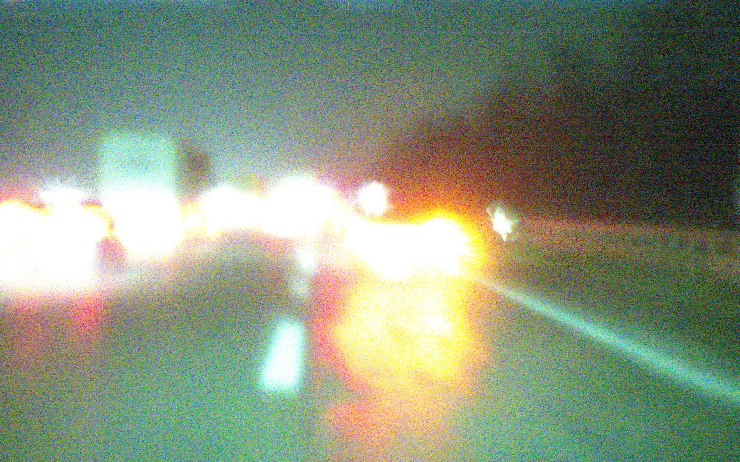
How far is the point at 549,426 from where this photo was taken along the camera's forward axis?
9.39 metres

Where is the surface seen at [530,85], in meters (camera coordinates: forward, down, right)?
(23.86, -2.53, 2.94)

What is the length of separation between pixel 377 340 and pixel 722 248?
253 inches

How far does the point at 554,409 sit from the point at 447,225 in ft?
46.2

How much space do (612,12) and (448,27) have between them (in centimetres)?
297

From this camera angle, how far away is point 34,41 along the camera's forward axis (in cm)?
2368

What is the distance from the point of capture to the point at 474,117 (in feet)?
78.5

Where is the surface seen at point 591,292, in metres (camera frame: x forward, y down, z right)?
(23.86, 1.19, 4.04)

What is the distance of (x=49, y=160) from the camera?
78.0ft

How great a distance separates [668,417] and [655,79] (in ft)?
49.3

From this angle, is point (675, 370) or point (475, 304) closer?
point (675, 370)

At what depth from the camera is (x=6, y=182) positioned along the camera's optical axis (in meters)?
23.6

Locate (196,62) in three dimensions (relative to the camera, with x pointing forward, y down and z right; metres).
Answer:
(23.73, -2.93, -3.07)

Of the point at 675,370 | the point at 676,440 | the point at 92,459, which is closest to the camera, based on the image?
the point at 92,459

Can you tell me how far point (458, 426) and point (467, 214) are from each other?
1473cm

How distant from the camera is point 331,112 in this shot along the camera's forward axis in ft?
78.3

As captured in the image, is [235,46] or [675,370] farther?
[235,46]

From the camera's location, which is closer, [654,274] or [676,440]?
[676,440]

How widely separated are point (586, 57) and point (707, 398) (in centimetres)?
1362

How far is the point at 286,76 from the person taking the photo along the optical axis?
2382 cm

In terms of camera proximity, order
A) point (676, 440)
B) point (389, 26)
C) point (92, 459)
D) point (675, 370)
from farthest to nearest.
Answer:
point (389, 26) > point (675, 370) > point (676, 440) > point (92, 459)

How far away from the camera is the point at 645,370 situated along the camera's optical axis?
13.0 metres

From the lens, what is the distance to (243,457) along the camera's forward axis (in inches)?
320
